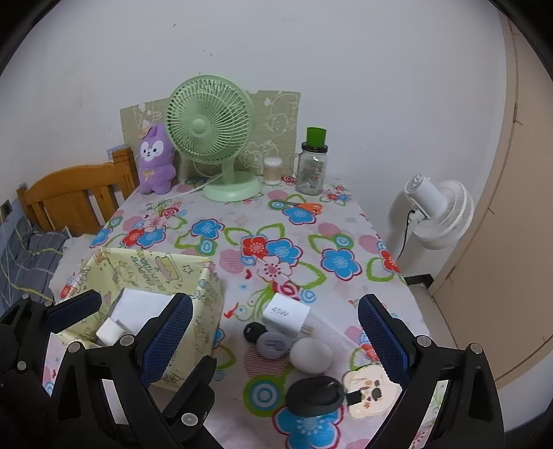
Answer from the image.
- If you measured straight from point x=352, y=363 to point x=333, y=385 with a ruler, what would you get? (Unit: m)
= 0.051
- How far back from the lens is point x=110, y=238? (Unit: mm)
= 410
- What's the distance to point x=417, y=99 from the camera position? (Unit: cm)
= 50.8
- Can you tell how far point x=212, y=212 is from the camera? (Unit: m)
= 0.502
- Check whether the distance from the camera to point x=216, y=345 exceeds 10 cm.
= Yes.
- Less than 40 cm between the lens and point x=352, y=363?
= Yes.
